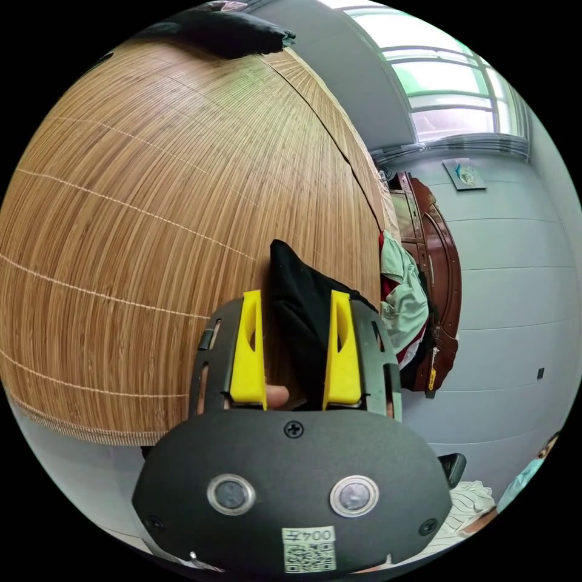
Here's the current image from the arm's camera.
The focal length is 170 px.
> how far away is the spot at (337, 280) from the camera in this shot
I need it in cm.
About 33.4 cm.
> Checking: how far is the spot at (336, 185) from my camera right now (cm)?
About 37.5 cm.
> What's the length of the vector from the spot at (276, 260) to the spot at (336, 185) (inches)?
About 13.3 in.
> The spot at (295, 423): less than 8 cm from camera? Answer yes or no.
Yes.
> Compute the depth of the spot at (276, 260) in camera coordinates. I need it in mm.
About 177 mm.
